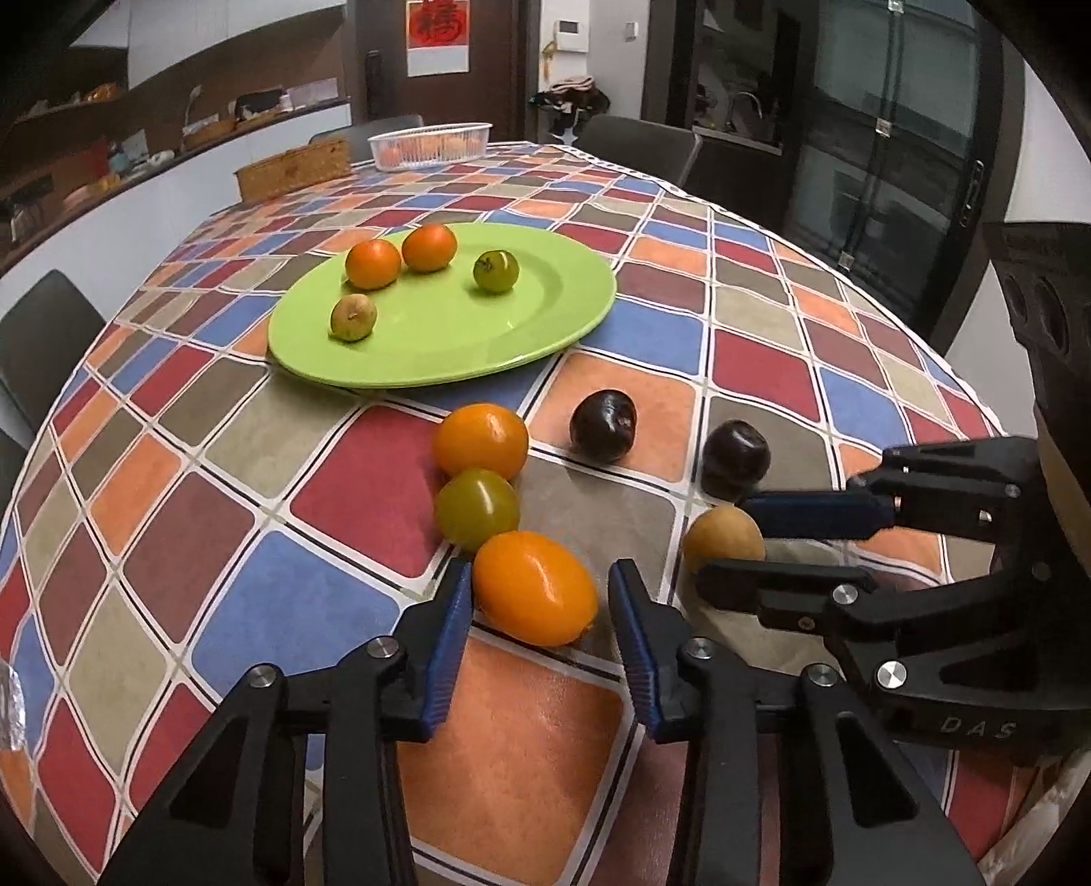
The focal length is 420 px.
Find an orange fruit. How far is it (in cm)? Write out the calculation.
Location: (483, 435)
Edges: (434, 438), (528, 443)
Apparent size = √((528 − 434)² + (443 − 438)²) = 94 px
True size ≈ 3.4 cm
Depth = focal length × true size / apparent size = 420 × 3.4 / 94 = 15.2 cm
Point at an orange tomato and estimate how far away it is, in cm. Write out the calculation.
Location: (532, 585)
Edges: (482, 545), (582, 632)
Apparent size = √((582 − 482)² + (632 − 545)²) = 133 px
True size ≈ 3.7 cm
Depth = focal length × true size / apparent size = 420 × 3.7 / 133 = 11.7 cm
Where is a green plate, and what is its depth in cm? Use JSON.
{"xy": [437, 330], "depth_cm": 22.3}
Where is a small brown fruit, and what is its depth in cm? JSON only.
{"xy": [354, 315], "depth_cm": 20.1}
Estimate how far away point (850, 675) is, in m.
0.065
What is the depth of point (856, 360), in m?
0.245
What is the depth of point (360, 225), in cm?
38.7
